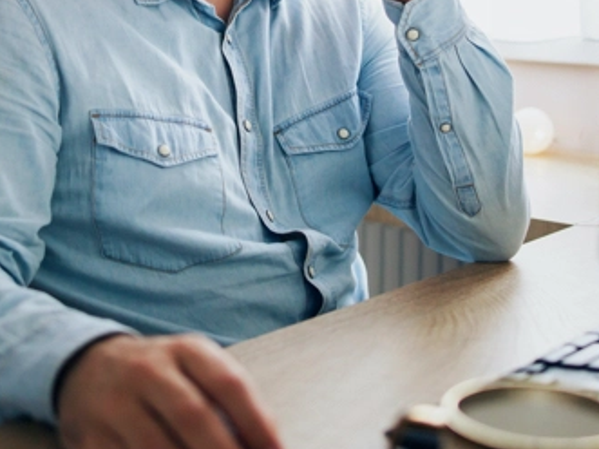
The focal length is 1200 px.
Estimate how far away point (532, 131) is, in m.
2.244
